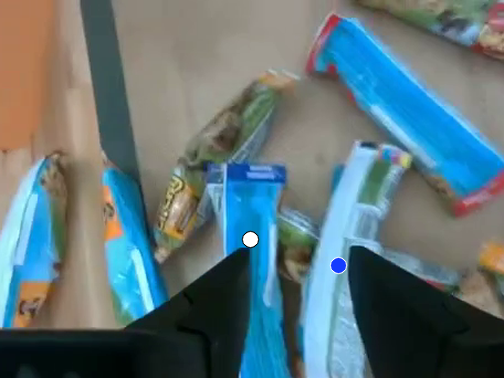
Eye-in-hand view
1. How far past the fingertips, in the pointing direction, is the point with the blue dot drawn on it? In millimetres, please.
57 millimeters
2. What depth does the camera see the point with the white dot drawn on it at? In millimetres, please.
181 millimeters
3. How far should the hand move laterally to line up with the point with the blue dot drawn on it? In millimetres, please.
23 millimeters right
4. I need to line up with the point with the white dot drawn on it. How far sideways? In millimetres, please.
21 millimeters left
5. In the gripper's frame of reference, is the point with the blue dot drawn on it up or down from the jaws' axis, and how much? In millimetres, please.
33 millimeters down
